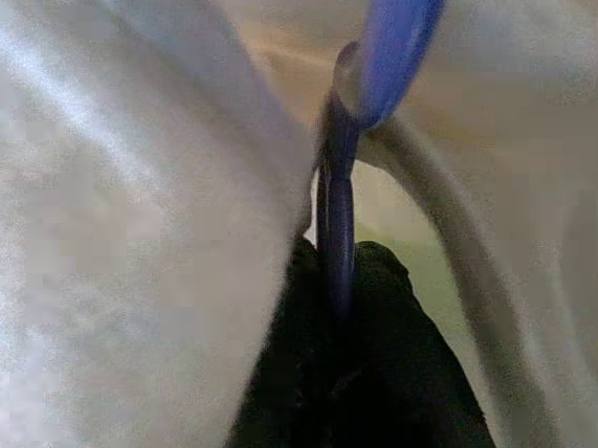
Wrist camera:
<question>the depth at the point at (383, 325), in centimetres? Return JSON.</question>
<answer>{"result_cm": 6.4}</answer>
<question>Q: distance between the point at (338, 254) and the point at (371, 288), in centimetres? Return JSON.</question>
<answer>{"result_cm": 0.8}</answer>
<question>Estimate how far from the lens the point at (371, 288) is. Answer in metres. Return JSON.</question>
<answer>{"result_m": 0.069}</answer>
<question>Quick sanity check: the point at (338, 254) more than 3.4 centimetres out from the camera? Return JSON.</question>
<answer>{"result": true}</answer>
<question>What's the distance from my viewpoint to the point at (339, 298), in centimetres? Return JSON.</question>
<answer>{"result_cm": 6.8}</answer>
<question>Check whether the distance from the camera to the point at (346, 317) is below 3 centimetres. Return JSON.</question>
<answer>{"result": false}</answer>
